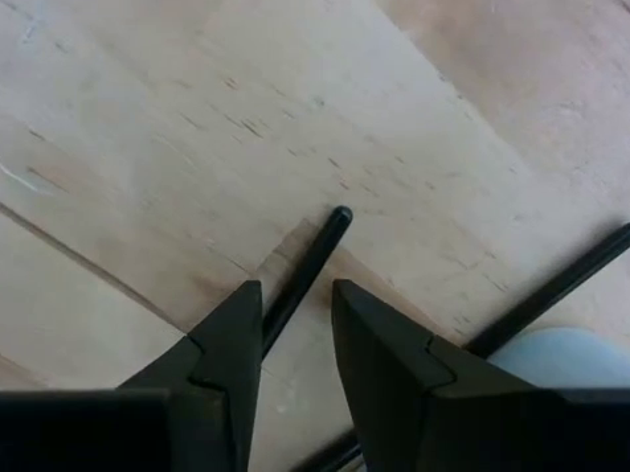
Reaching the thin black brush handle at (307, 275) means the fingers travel 0.000m left, 0.008m up and 0.002m forward.
